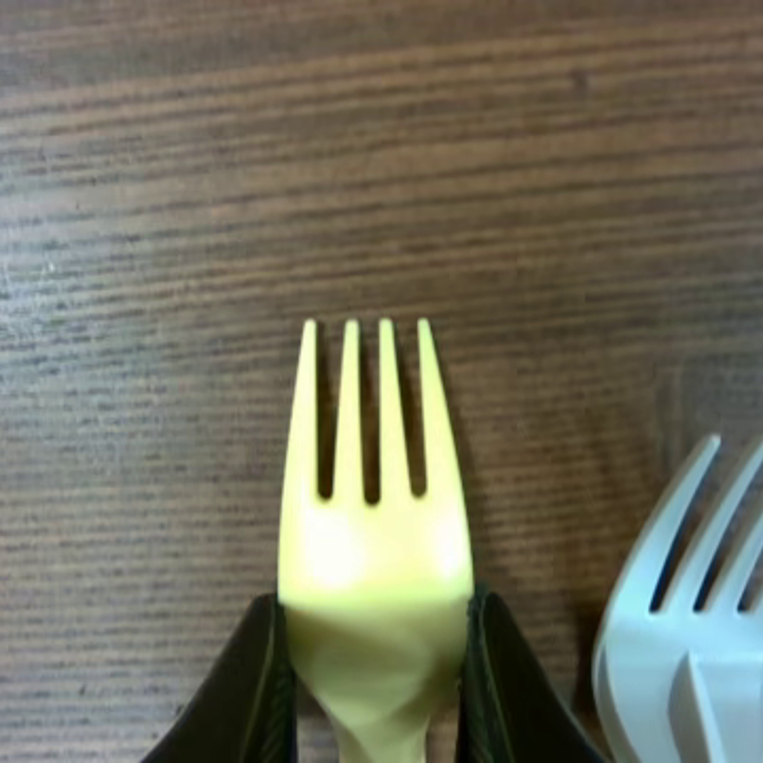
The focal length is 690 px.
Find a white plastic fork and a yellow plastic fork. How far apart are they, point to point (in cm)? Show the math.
White plastic fork: pixel (685, 655), depth ~ 9.8 cm
Yellow plastic fork: pixel (374, 560), depth ~ 9.1 cm
Difference in the image plane ~ 4.7 cm
Depth difference = 9.8 - 9.1 = 0.7 cm
Total distance = sqrt(difference in the image plane**2 + depth difference**2) = sqrt(4.7**2 + 0.7**2) = 4.8 cm
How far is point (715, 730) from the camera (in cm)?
9.9
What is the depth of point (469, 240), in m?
0.10
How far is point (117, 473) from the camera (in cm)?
10.0
